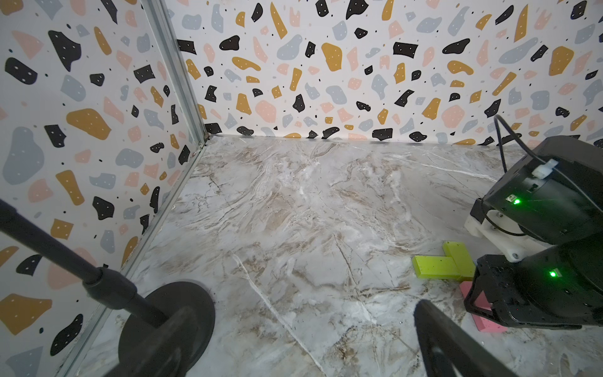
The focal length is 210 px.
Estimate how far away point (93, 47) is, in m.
0.314
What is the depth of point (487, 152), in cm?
53.1
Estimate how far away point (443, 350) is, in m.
0.085
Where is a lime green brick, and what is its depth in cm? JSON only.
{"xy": [432, 267], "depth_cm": 32.1}
